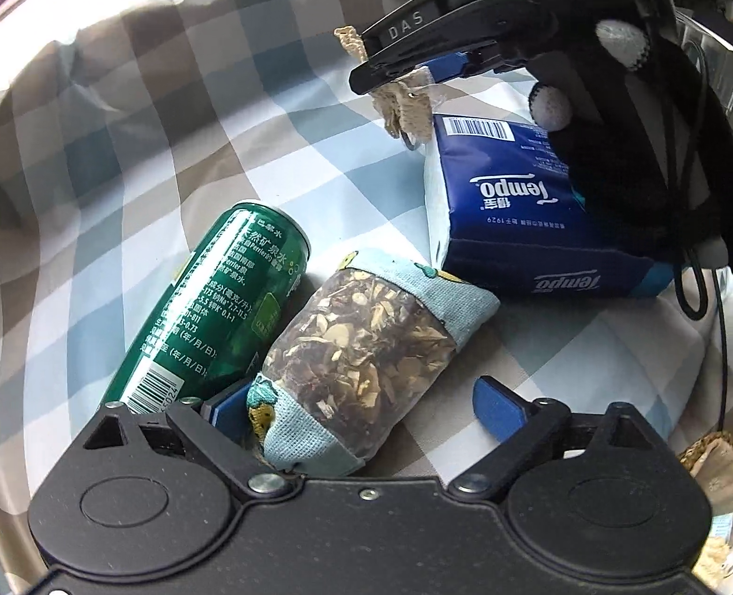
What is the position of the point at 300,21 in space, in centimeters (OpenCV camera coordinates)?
(-7.9, -32.4, 31.0)

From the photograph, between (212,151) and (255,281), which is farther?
(212,151)

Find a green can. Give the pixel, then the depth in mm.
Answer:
(209, 312), 132 mm

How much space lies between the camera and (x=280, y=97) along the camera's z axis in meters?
0.336

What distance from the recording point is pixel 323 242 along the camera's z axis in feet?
0.689

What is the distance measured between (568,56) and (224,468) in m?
0.184

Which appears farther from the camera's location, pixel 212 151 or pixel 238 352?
pixel 212 151

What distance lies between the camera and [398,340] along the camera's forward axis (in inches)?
5.37

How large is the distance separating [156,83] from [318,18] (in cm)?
20.2

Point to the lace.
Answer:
(406, 106)

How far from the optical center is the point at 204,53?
0.925 ft

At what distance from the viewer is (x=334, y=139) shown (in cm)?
28.3

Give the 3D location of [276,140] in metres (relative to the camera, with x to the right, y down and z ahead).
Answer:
(-0.083, -0.144, 0.289)

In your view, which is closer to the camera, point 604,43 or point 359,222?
point 604,43

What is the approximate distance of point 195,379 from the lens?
4.75 inches

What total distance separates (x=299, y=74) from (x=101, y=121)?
0.775ft

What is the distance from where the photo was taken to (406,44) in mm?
116

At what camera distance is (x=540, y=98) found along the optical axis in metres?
0.124

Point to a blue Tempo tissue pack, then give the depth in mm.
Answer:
[523,214], 136 mm

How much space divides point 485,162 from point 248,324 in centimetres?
13.1
